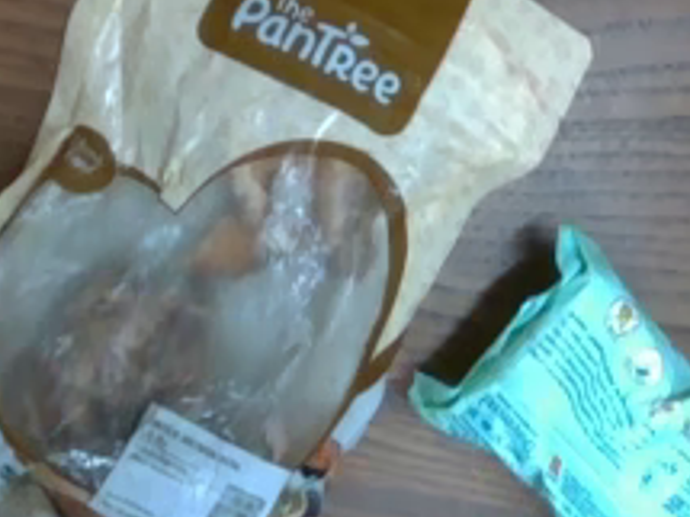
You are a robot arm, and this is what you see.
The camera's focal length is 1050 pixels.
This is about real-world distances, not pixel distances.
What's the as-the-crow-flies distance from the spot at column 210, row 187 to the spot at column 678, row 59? Around 0.16 m
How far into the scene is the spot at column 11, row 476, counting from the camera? Around 0.31 m
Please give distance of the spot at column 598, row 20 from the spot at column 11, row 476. Around 0.23 m
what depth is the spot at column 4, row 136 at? Around 0.33 m
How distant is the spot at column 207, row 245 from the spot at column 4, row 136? Around 0.08 m
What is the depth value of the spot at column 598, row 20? Around 0.34 m
